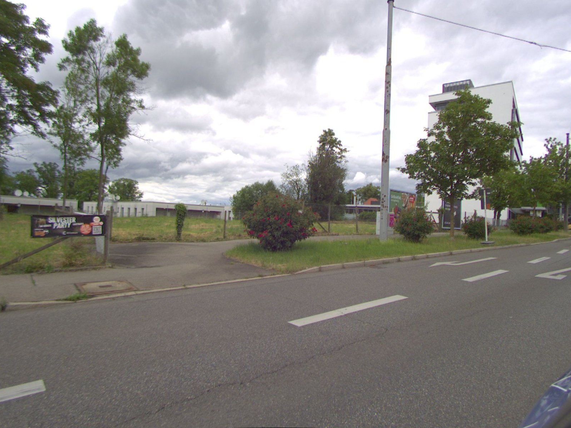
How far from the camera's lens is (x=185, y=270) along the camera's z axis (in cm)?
889

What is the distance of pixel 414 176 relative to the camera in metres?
21.9

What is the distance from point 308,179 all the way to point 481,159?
36.7 meters

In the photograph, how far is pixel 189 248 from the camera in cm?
1265

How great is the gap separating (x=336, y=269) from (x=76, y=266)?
258 inches

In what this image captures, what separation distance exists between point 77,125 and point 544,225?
141ft

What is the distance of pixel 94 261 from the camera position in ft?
27.7

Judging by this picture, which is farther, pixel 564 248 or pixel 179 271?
pixel 564 248

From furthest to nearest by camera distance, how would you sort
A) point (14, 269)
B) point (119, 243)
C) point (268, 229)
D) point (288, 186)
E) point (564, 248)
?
1. point (288, 186)
2. point (564, 248)
3. point (119, 243)
4. point (268, 229)
5. point (14, 269)

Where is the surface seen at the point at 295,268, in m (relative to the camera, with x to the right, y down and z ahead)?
(0.26, 1.37, 9.40)

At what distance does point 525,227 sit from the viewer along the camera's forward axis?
2822 centimetres

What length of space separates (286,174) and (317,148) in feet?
20.9

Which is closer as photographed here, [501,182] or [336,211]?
[501,182]

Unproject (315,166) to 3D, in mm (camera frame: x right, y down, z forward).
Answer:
(4367, -6833, 52437)

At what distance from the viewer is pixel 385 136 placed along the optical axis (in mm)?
16685

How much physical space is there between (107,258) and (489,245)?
17.8m

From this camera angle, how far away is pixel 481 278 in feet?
30.1

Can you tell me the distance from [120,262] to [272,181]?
42.0 metres

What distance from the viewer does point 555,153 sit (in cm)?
3751

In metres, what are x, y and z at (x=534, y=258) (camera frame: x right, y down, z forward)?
(9.69, 1.67, 14.04)

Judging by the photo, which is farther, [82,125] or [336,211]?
[336,211]

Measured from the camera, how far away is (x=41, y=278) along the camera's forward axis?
7.09 m

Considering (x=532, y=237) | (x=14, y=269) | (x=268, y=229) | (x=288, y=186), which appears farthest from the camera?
(x=288, y=186)
